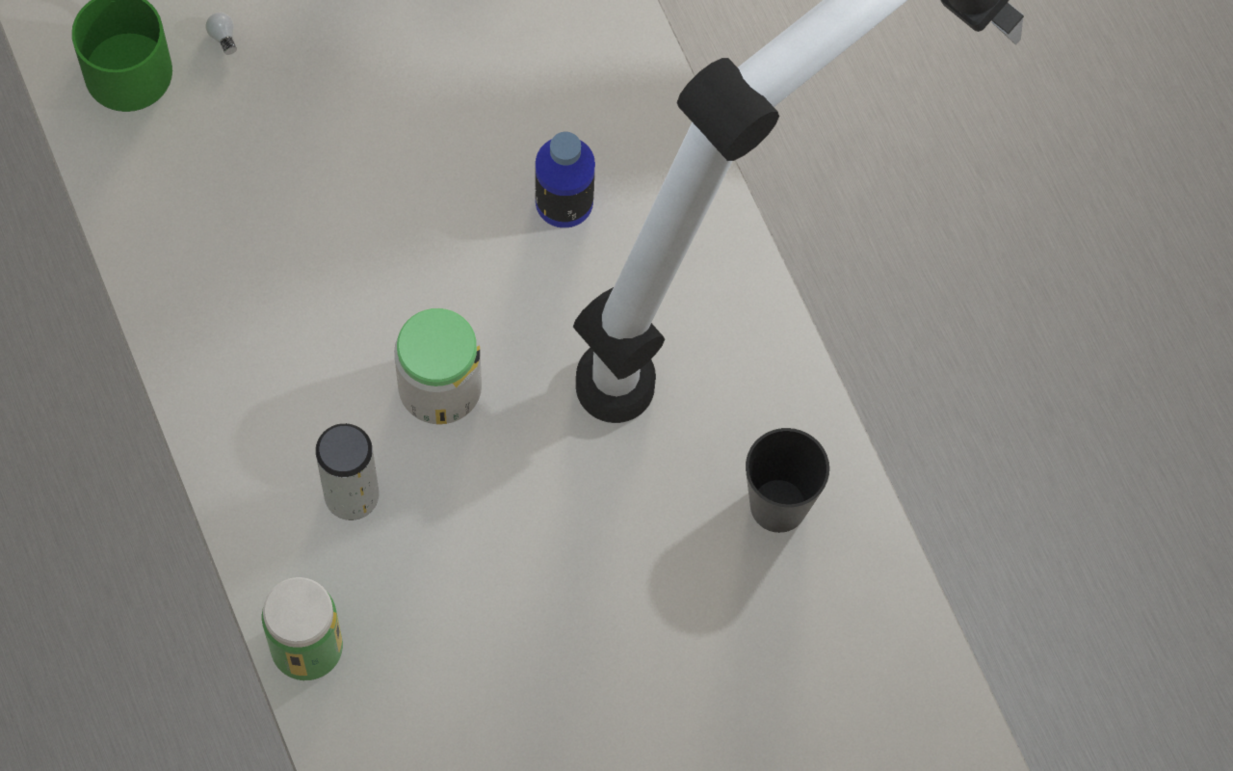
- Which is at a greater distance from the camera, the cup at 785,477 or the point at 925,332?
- The point at 925,332 is more distant.
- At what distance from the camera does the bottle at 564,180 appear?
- The bottle at 564,180 sits about 2.94 m away.
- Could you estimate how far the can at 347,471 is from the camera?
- Roughly 2.79 m from the viewpoint.
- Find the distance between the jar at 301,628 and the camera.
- 2.75 m.
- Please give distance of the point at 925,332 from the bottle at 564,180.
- It comes to 1.15 m.
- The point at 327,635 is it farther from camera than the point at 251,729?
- No
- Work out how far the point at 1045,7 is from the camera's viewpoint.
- The point at 1045,7 sits about 4.16 m away.
